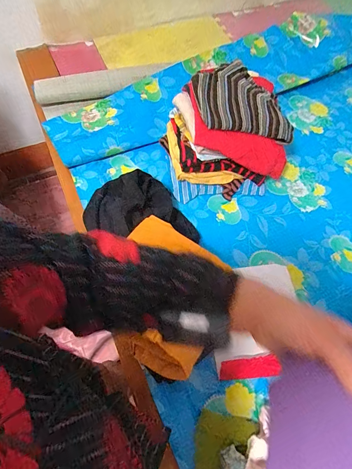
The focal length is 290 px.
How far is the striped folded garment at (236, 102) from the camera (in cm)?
76.9
